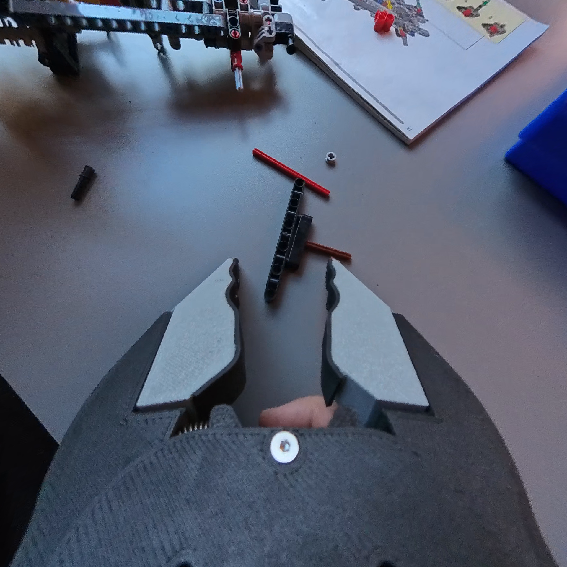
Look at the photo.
> How long would a straight line from the black beam at pixel (283,245) to the spot at (452,170) be? Answer in a sentence.
The distance is about 148 millimeters.
> Tell me by how much the black beam at pixel (283,245) is farther from the camera than the spot at (444,490). Tell me briefly.
By about 110 millimeters.
> How much deeper does the spot at (503,47) sit in the image than the spot at (60,115)? Answer in a sentence.
It's 45 millimeters deeper.
> Any idea how far the spot at (60,115) is from the spot at (192,46)? Answer in a sentence.
I get 115 millimeters.
> How much distance separates the camera from the spot at (357,313)? Tell me briefly.
Maybe 92 millimeters.
> From the camera, how far is the spot at (211,119)? Answer in a sentence.
It's roughly 179 millimeters from the lens.
> What's the distance to the spot at (452,170) from the camera position? Tell me briefly.
Roughly 184 millimeters.
> what is distance between the spot at (357,313) and the spot at (503,47)
Tell me briefly.
~307 millimeters
